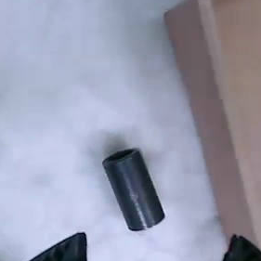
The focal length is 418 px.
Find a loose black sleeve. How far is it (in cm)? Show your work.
Location: (133, 190)
Edges: (119, 152), (148, 228)
Span in the image = sqrt((148 - 119)^2 + (228 - 152)^2) = 81 px
True span ≈ 3.6 cm
Depth = focal length * true span / span in the image = 418 * 3.6 / 81 = 18.6 cm
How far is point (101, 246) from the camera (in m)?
0.197
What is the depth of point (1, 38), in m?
0.167
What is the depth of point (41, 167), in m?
0.183
